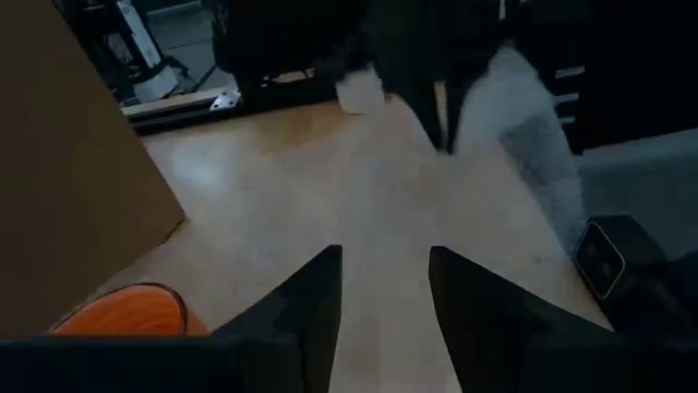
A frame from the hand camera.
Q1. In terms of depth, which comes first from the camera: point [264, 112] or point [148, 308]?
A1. point [148, 308]

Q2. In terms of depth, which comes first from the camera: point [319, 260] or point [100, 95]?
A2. point [319, 260]

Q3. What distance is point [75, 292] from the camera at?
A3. 31.8 centimetres

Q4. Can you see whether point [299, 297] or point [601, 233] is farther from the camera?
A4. point [601, 233]

